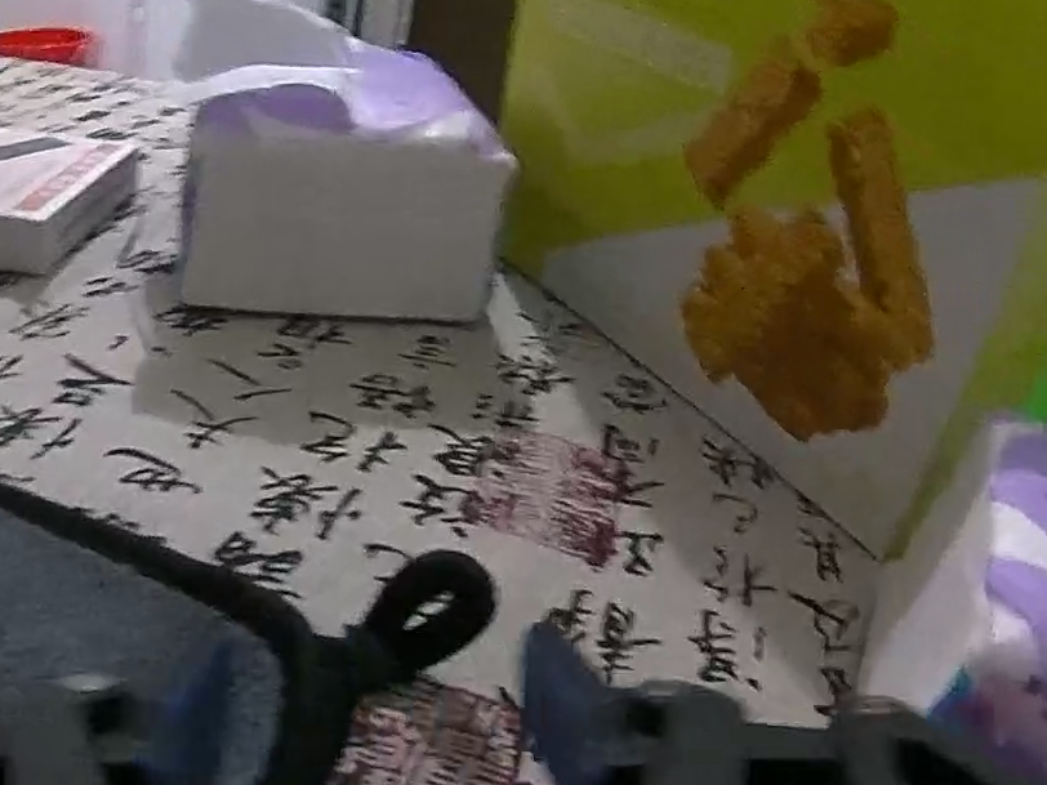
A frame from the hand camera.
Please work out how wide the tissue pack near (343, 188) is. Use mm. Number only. 96
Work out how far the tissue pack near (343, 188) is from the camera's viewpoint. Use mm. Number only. 280
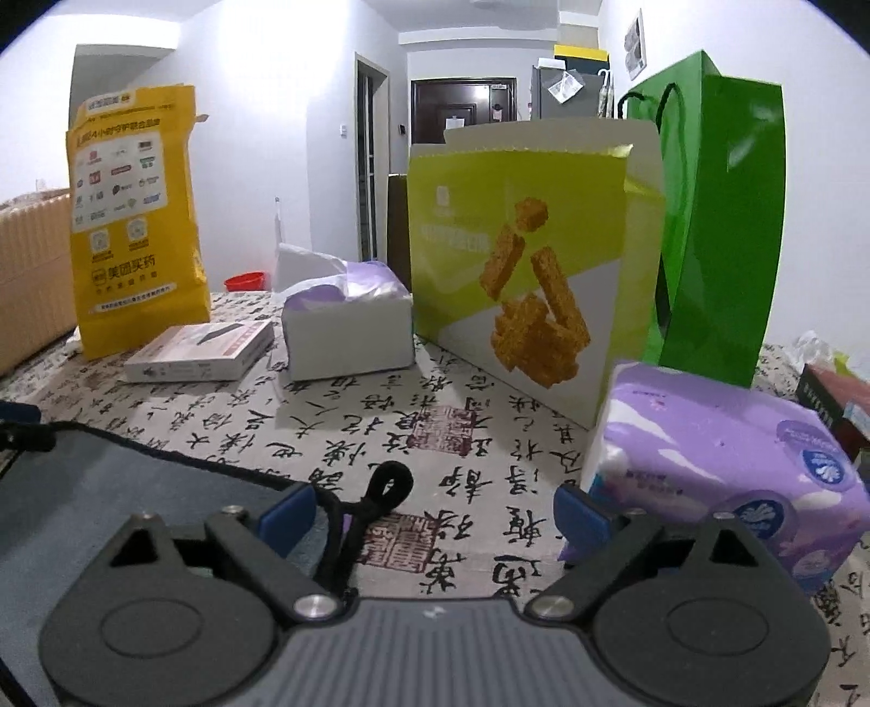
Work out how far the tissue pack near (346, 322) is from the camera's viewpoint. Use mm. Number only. 289
